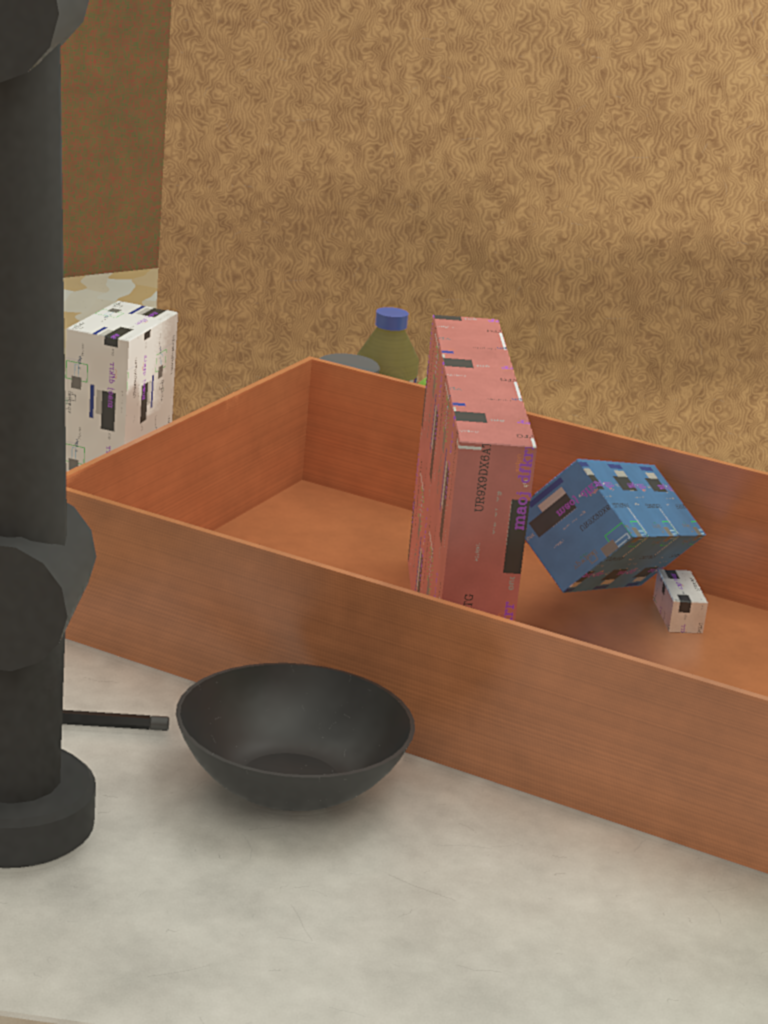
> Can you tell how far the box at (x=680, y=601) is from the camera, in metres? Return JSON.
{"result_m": 1.6}
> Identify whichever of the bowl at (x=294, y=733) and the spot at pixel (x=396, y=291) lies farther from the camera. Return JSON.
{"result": "spot at pixel (x=396, y=291)"}
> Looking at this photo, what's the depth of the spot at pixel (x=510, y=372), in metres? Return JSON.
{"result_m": 1.5}
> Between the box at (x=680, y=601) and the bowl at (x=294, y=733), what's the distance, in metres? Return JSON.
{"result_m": 0.4}
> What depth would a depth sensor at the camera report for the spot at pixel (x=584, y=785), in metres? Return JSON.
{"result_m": 1.4}
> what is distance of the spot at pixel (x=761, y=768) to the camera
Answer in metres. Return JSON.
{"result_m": 1.3}
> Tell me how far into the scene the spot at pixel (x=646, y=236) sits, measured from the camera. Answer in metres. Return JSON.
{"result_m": 2.1}
